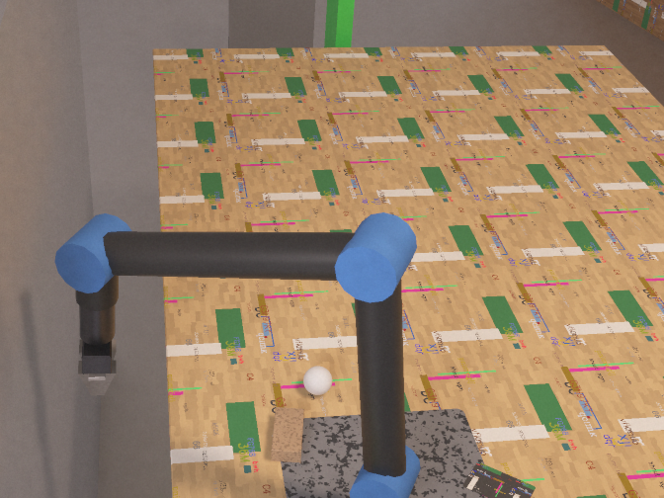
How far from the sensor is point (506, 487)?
1.39m

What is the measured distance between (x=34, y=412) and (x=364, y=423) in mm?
461

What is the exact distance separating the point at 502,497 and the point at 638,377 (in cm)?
36.3

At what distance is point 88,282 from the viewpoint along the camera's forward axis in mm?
1201

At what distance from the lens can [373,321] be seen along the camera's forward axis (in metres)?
1.11

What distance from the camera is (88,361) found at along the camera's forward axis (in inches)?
50.22

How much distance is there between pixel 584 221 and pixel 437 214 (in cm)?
28.5

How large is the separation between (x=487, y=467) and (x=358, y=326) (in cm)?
40.6

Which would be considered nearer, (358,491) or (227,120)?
(358,491)

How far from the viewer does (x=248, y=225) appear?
189.7cm

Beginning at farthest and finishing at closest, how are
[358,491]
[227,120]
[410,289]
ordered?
1. [227,120]
2. [410,289]
3. [358,491]

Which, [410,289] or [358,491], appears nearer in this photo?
[358,491]

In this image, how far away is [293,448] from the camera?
139.4cm

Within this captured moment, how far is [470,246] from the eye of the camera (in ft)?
6.18

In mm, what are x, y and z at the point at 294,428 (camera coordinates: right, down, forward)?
(-52, 250, 1427)

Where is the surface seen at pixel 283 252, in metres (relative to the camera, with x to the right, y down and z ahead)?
(-0.053, 0.004, 1.106)

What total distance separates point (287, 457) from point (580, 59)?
1642 millimetres

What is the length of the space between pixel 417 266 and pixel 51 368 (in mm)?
651

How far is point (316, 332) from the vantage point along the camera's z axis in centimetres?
164.4

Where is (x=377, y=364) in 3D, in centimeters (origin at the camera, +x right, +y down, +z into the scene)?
(5.1, 12.8, 113.5)

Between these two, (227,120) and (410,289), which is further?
(227,120)

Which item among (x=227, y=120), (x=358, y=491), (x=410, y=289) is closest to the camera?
(x=358, y=491)

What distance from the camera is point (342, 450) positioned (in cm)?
142.7
